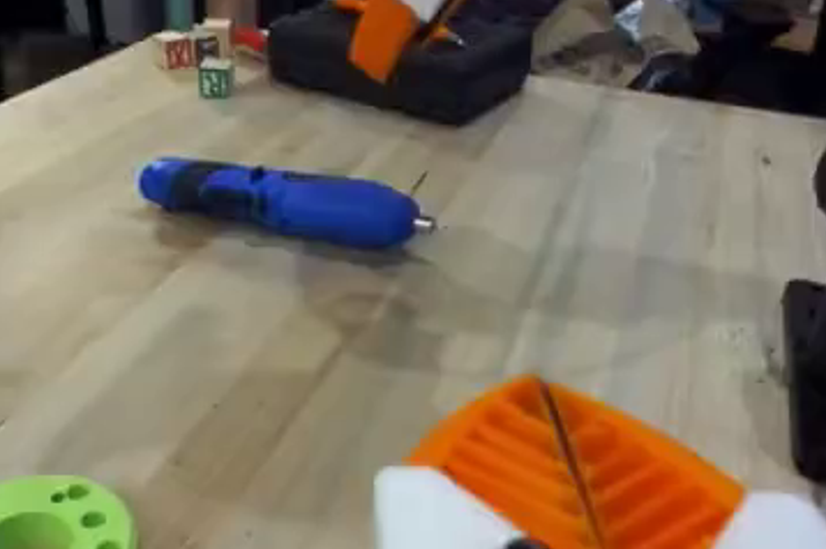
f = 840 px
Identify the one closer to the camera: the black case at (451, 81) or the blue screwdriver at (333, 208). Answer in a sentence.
When the black case at (451, 81) and the blue screwdriver at (333, 208) are compared by distance to the camera, the closer is the blue screwdriver.
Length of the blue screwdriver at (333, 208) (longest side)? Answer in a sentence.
The estimate for the length of the blue screwdriver at (333, 208) is 8.7 in.
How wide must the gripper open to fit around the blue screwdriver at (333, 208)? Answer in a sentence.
The real-world width of the blue screwdriver at (333, 208) is close to 1.8 in.
